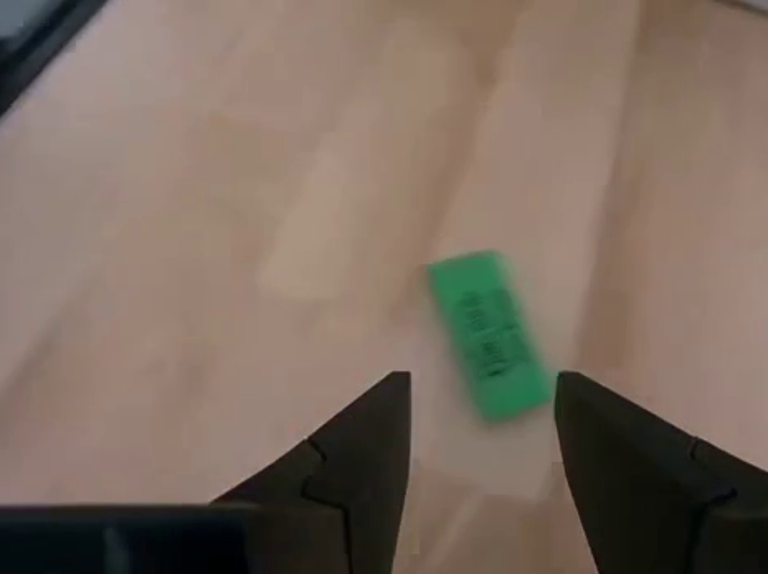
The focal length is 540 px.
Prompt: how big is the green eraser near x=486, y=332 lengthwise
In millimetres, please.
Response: 48

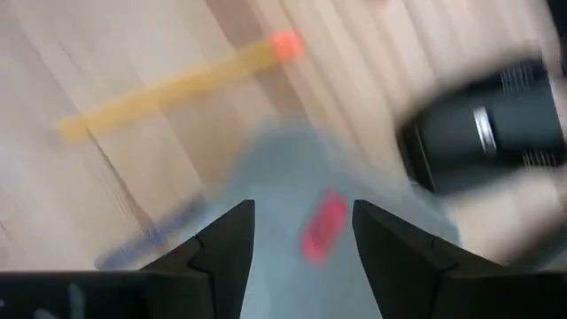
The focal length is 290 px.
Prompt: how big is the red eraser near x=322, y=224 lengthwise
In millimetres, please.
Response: 57

